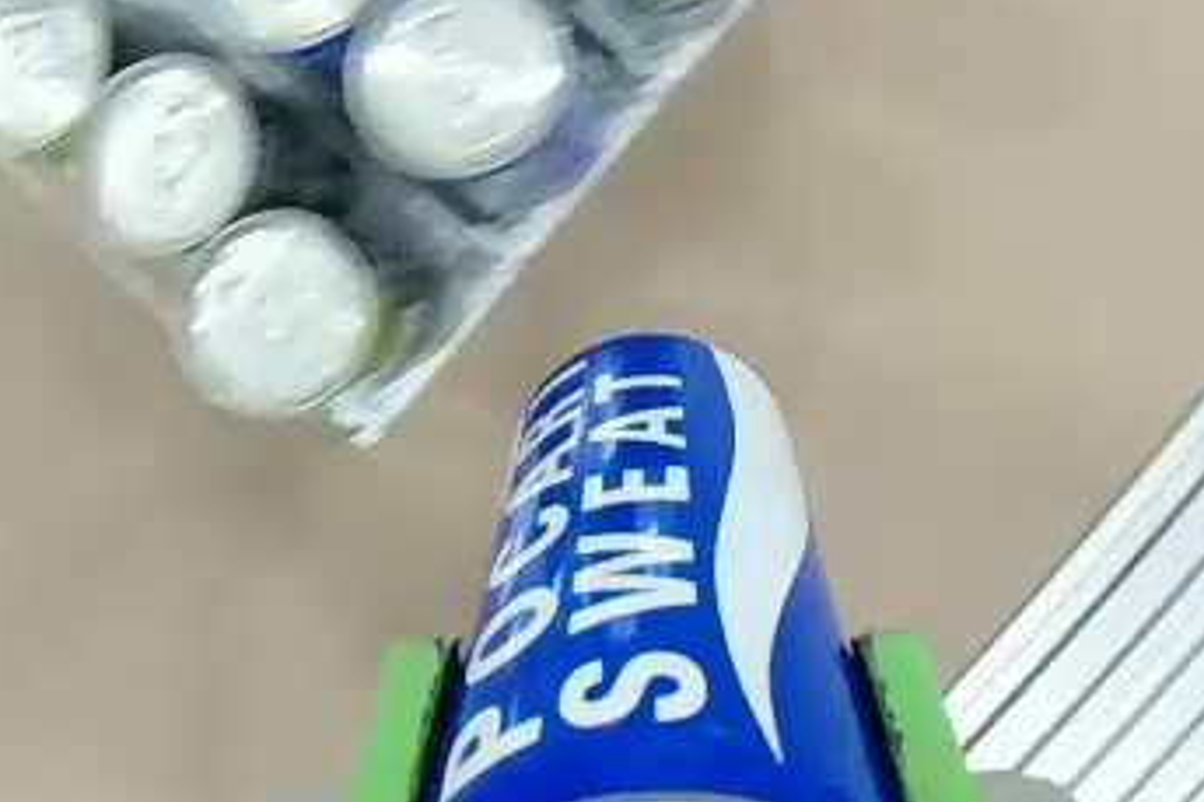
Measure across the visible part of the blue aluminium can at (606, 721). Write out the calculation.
Physical size: about 4.2 cm
Opposite edges: (453, 721), (869, 721)
Size in pixels = 869 - 453 = 416 px
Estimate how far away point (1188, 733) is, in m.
0.580
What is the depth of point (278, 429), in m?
0.448
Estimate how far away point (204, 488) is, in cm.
45.0
